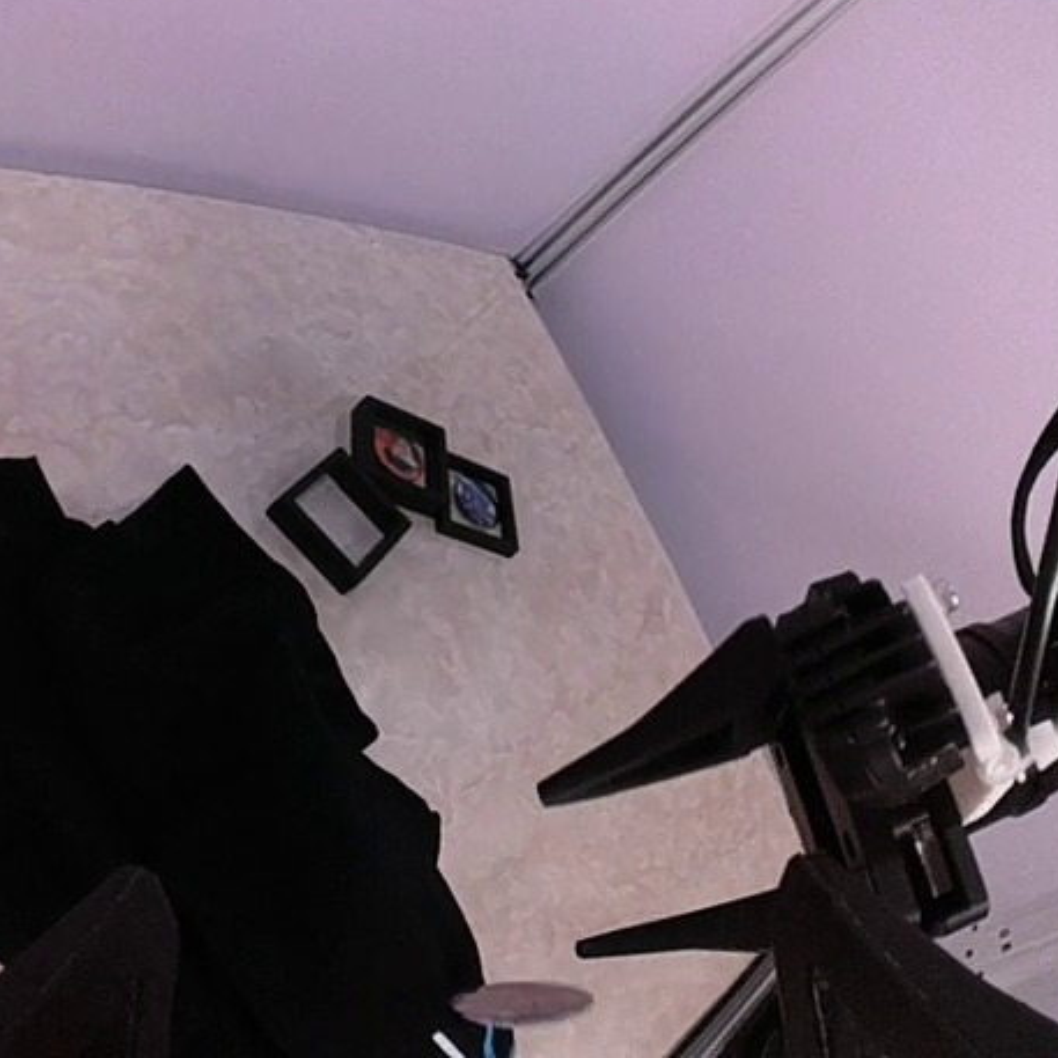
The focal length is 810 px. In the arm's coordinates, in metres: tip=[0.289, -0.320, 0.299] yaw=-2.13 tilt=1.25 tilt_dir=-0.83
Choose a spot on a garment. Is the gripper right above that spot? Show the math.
Garment: at (65, 700)
Going straight down, the gripper lands at: (36, 983)
Gap right in the image ≈ -0.017 m (as if seen from straight overhead; perspective puts the point's pixel right of the landing spot)
Gap up in the image ≈ 0.123 m
Image right, in the arm's axes = (cos(yaw), sin(yaw)) = (cos(-2.13), sin(-2.13)) = (-0.531, -0.848)
Image up, in the arm's axes = (-sin(yaw), cos(yaw)) = (0.848, -0.531)
Move = gap right × image right + gap up × image up = -0.017 × (-0.531, -0.848) + 0.123 × (0.848, -0.531) = (0.113, -0.051) m
New position = tip + move = (0.289, -0.320) + (0.113, -0.051) = (0.402, -0.371) m
Length of the move = √(0.113² + (-0.051)²) = 0.124 m
Lined up (within 0.02 m)? 0.124 ≥ 0.02, so no
